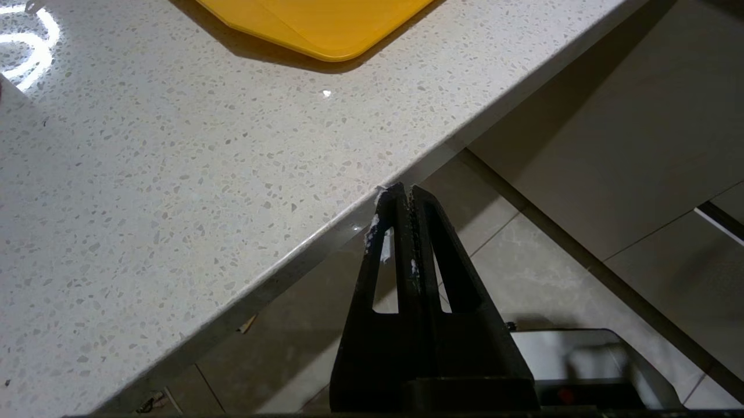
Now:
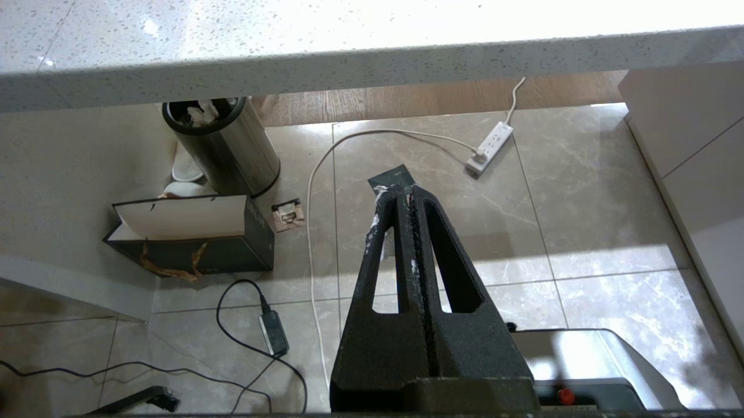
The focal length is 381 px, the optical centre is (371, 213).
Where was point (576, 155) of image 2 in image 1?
hidden
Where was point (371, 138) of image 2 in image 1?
hidden
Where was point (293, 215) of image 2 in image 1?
hidden
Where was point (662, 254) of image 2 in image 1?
hidden
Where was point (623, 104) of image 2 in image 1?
hidden
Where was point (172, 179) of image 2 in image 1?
hidden
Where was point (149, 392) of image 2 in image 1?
out of view
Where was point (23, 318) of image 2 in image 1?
out of view
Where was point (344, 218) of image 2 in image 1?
hidden
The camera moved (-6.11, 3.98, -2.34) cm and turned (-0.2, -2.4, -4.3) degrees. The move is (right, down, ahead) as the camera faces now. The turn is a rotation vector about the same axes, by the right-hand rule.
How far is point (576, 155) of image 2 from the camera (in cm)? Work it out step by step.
In image 1: hidden, so can't triangulate
Estimated depth ≈ 123.7 cm
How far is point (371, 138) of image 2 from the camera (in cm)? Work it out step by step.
In image 1: hidden, so can't triangulate
Estimated depth ≈ 128.1 cm
